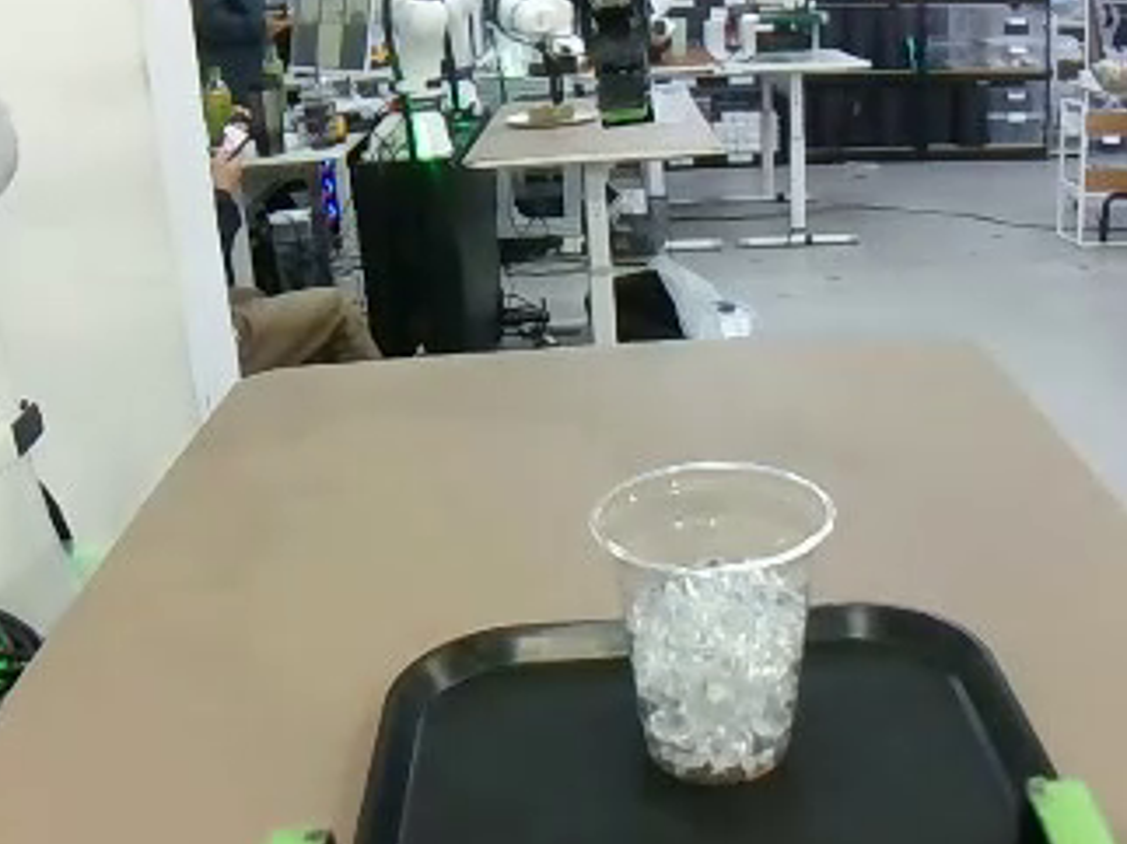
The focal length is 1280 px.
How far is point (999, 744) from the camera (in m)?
0.46
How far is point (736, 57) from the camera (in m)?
4.48
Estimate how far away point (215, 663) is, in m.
0.59
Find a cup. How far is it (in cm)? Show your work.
Pixel: (708, 537)
Endpoints: (662, 767), (724, 465)
Apparent size = sqrt((724 - 662)^2 + (767 - 465)^2) = 308 px
Real size ≈ 11.8 cm
Distance = focal length * real size / apparent size = 1280 * 11.8 / 308 = 49.0 cm
